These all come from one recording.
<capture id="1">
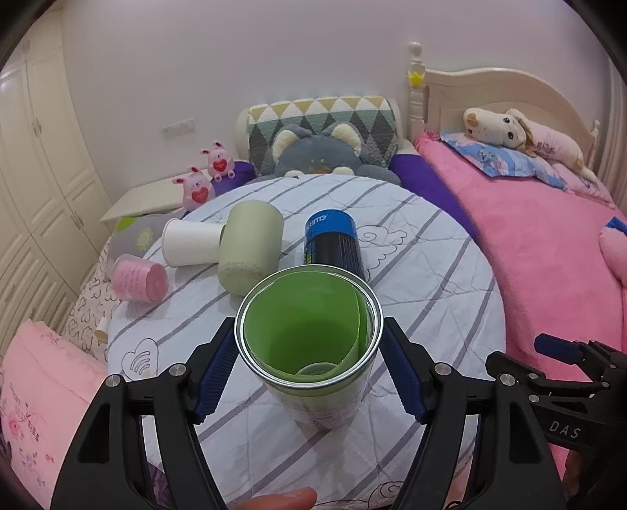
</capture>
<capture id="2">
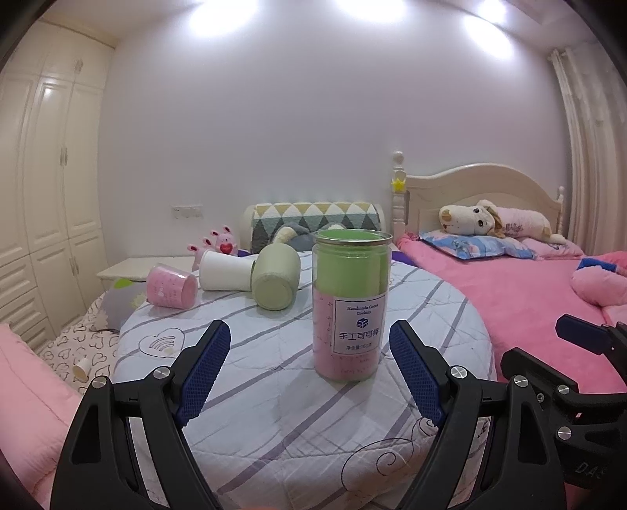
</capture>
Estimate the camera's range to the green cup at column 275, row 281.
0.324m.
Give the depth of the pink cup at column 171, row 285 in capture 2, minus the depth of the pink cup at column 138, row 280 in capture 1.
0.057m.
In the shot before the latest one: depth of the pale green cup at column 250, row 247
0.256m.
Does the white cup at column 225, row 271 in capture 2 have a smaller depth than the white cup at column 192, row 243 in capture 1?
No.
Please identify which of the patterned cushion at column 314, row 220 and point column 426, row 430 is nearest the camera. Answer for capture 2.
Point column 426, row 430.
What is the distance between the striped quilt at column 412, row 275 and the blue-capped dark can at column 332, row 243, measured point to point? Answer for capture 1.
0.108m.
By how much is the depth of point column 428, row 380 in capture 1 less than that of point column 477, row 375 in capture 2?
0.110m.
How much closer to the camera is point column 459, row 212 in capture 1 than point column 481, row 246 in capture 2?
0.382m.
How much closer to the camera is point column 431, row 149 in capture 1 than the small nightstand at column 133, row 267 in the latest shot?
0.382m.
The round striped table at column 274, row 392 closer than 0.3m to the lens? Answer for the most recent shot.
Yes.
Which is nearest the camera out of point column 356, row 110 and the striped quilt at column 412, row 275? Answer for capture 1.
The striped quilt at column 412, row 275.
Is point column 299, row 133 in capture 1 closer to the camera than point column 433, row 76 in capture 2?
Yes.
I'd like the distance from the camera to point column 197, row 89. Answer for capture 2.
1.138m.
